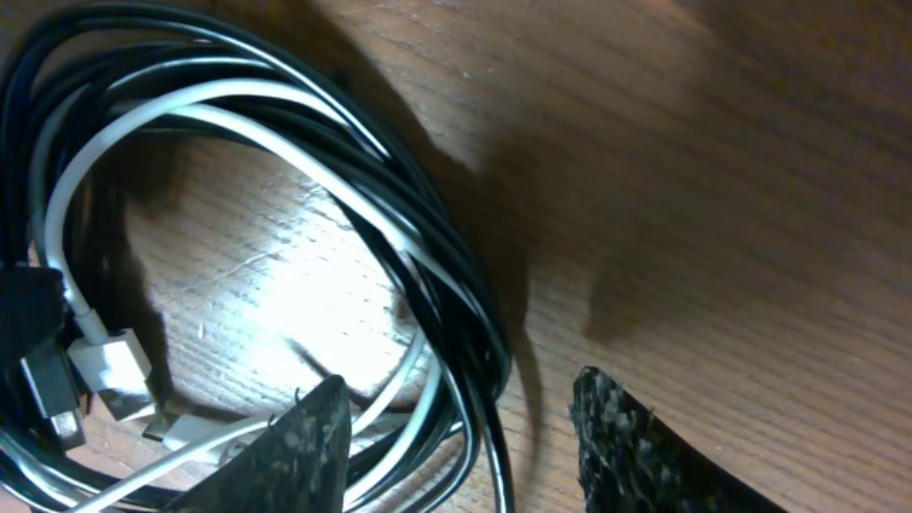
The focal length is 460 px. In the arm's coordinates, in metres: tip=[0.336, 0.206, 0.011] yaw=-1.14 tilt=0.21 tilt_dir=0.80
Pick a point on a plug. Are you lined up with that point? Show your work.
Plug: pixel (111, 364)
Going straight down, the gripper lands at: (455, 396)
Gap right in the picture ≈ -0.087 m
Gap up in the picture ≈ 0.002 m
Picture right, in the arm's axes = (cos(yaw), sin(yaw)) = (cos(-1.14), sin(-1.14)) = (0.418, -0.909)
Picture up, in the arm's axes = (-sin(yaw), cos(yaw)) = (0.909, 0.418)
Move = gap right · picture right + gap up · picture up = -0.087 · (0.418, -0.909) + 0.002 · (0.909, 0.418) = (-0.035, 0.080) m
Goal = tip + move = (0.336, 0.206) + (-0.035, 0.080) = (0.301, 0.286) m
Length of the move = √((-0.035)² + 0.080²) = 0.087 m
Lined up (within 0.02 m)? 0.087 ≥ 0.02, so no
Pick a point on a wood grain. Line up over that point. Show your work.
Wood grain: pixel (657, 140)
Going straight down, the gripper lands at: (455, 396)
Gap right in the picture ≈ 0.041 m
Gap up in the picture ≈ 0.057 m
Picture right, in the arm's axes = (cos(yaw), sin(yaw)) = (cos(-1.14), sin(-1.14)) = (0.418, -0.909)
Picture up, in the arm's axes = (-sin(yaw), cos(yaw)) = (0.909, 0.418)
Move = gap right · picture right + gap up · picture up = 0.041 · (0.418, -0.909) + 0.057 · (0.909, 0.418) = (0.069, -0.013) m
Goal = tip + move = (0.336, 0.206) + (0.069, -0.013) = (0.405, 0.193) m
Length of the move = √(0.069² + (-0.013)²) = 0.070 m
Lined up to begin with (within 0.02 m)? 0.070 ≥ 0.02, so no
